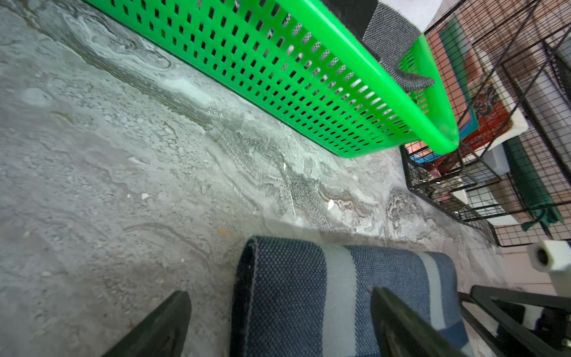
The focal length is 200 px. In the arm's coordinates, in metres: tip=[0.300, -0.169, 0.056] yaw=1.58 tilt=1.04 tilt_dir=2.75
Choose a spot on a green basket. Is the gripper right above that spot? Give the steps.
Green basket: pixel (312, 77)
Going straight down, the gripper lands at: (267, 294)
Gap right in the picture ≈ 0.010 m
Gap up in the picture ≈ 0.122 m
Picture right, in the arm's axes = (cos(yaw), sin(yaw)) = (cos(1.58), sin(1.58)) = (-0.009, 1.000)
Picture up, in the arm's axes = (-sin(yaw), cos(yaw)) = (-1.000, -0.009)
Move = gap right × picture right + gap up × picture up = 0.010 × (-0.009, 1.000) + 0.122 × (-1.000, -0.009) = (-0.122, 0.009) m
Goal = tip + move = (0.300, -0.169) + (-0.122, 0.009) = (0.178, -0.160) m
Length of the move = √((-0.122)² + 0.009²) = 0.122 m
Lined up (within 0.02 m)? 0.122 ≥ 0.02, so no
